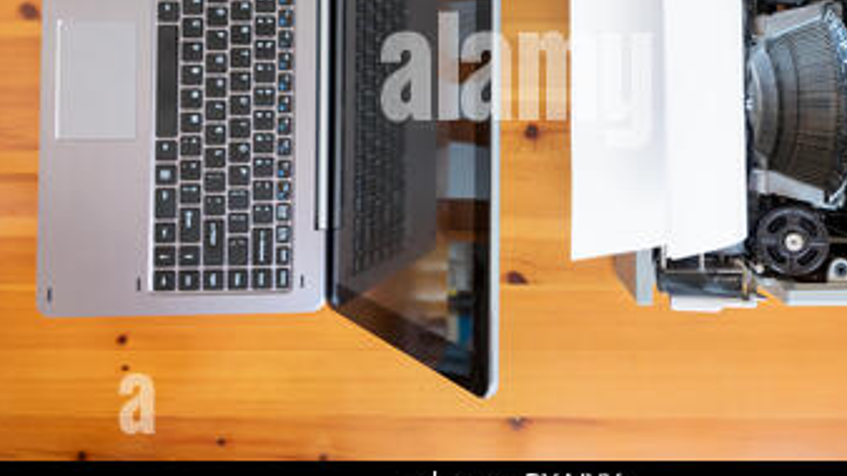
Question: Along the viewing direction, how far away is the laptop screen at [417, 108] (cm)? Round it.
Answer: 56 centimetres

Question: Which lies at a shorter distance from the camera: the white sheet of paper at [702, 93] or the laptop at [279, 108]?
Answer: The white sheet of paper

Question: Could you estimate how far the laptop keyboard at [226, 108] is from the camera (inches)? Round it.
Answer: 26 inches

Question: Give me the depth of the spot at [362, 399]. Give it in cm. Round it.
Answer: 72 centimetres

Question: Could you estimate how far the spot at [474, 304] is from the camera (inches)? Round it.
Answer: 20 inches

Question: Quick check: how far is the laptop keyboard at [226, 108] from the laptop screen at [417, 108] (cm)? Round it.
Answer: 19 centimetres

